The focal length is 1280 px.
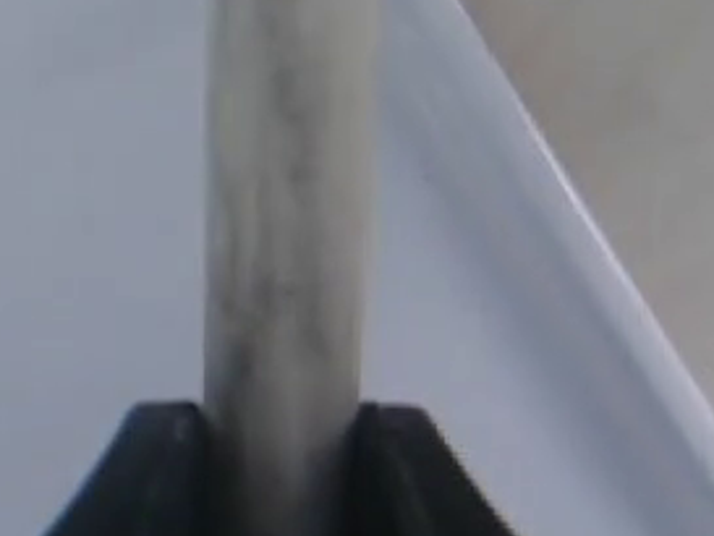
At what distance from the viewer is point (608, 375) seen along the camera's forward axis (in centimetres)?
23.4

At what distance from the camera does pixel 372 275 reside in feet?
0.765

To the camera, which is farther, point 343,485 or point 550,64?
point 550,64

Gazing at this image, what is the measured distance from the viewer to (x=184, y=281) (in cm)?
23.9

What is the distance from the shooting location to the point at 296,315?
10.7 cm

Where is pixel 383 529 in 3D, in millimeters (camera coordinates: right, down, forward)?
(2, 19, 98)

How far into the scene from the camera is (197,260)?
23.7 centimetres

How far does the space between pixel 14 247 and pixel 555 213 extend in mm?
100

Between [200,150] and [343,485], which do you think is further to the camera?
[200,150]

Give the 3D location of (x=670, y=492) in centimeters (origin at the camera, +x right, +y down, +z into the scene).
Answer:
(5.5, 3.9, 23.8)

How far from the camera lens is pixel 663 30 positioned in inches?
8.68

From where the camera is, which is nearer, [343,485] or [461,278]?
[343,485]

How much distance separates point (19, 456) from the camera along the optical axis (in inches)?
9.82

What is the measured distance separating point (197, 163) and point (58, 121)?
0.089 ft

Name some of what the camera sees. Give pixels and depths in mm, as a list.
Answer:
- drumstick (296, 111): 103 mm

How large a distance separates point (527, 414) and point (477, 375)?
1.1 centimetres

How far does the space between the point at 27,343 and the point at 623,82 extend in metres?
0.120

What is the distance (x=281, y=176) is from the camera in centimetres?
10.4
